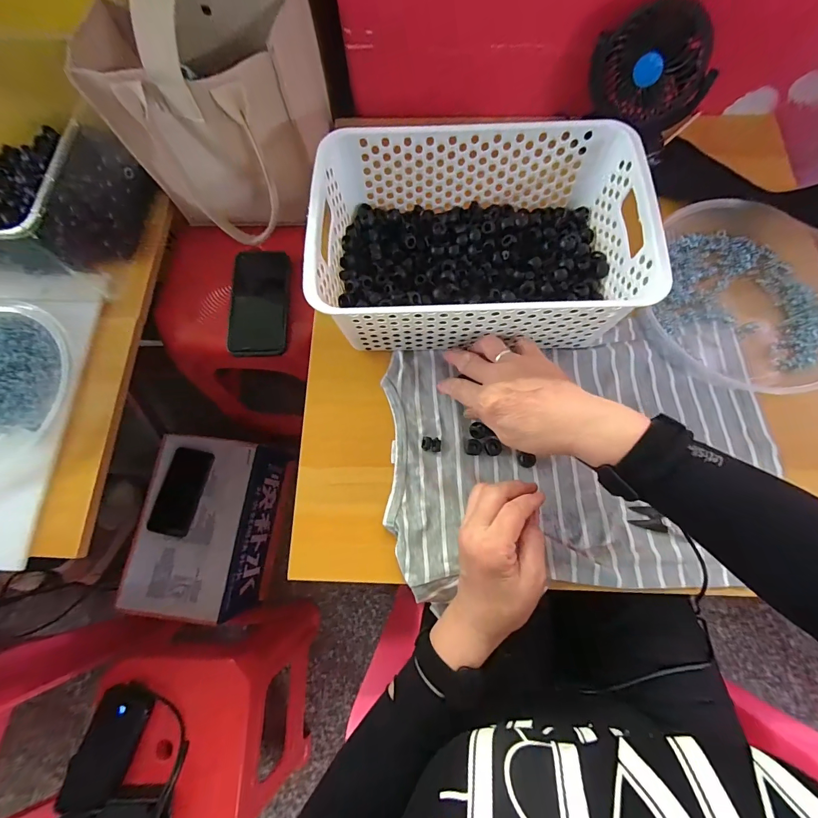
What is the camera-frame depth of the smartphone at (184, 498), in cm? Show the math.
Opposite edges: (196, 449), (165, 535)
True size across the view ≈ 17.9 cm
Size in the image = √((196 − 165)² + (535 − 449)²) = 91 px
Focal length ≈ 380 px
Distance = focal length × true size ÷ size in the image = 380 × 17.9 ÷ 91 = 74.7 cm
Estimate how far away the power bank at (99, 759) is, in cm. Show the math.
Opposite edges: (138, 686), (73, 817)
True size across the view ≈ 21.0 cm
Size in the image = √((138 − 73)² + (817 − 686)²) = 146 px
Distance = focal length × true size ÷ size in the image = 380 × 21.0 ÷ 146 = 54.7 cm
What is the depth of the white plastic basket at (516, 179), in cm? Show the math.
Opposite edges: (303, 241), (665, 234)
True size across the view ≈ 37.3 cm
Size in the image = √((665 − 303)² + (241 − 234)²) = 362 px
Distance = focal length × true size ÷ size in the image = 380 × 37.3 ÷ 362 = 39.2 cm
